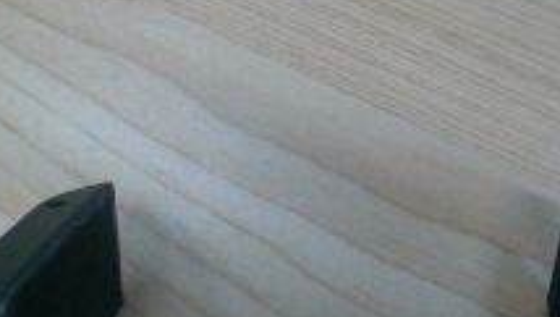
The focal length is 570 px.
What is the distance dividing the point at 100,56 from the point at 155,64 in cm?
1.3

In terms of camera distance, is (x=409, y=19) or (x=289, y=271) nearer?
(x=289, y=271)

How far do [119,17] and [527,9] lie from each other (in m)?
0.10

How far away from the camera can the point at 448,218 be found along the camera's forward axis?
111mm

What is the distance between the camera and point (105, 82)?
0.13 metres

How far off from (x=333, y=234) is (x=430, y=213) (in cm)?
2.0

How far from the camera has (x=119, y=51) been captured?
133 mm

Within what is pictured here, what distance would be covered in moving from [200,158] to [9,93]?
0.05 m

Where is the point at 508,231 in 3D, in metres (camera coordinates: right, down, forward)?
(0.044, 0.014, 0.110)

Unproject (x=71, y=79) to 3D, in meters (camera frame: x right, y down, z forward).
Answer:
(-0.047, -0.017, 0.128)

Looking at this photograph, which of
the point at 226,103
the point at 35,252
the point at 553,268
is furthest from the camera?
the point at 226,103

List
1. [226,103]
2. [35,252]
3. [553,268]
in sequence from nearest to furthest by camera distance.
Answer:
[35,252] < [553,268] < [226,103]

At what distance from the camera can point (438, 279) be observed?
0.10 m

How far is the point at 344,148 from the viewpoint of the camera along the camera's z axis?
0.391 feet

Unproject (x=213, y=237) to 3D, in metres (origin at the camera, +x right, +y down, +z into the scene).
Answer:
(-0.013, 0.015, 0.109)

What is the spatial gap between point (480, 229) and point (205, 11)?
0.08 m

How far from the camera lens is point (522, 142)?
120 mm

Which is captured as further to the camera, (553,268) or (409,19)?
(409,19)

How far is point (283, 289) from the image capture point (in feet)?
0.34

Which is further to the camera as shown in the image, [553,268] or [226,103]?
[226,103]

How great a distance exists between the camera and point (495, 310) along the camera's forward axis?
4.01 inches

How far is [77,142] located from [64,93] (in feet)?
0.04

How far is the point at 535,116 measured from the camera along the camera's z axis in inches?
4.84
